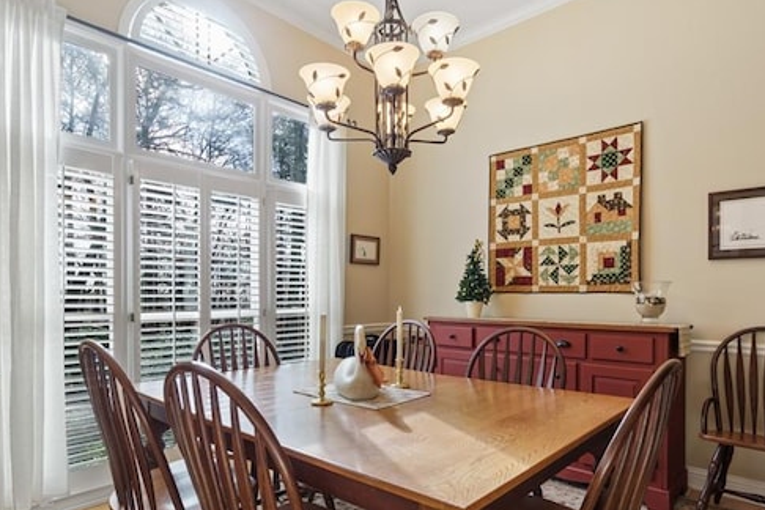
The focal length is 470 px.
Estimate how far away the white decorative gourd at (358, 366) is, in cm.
174.5
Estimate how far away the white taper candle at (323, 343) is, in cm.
162.7
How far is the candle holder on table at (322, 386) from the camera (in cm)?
168.8
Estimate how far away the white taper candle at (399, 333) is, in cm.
196.9
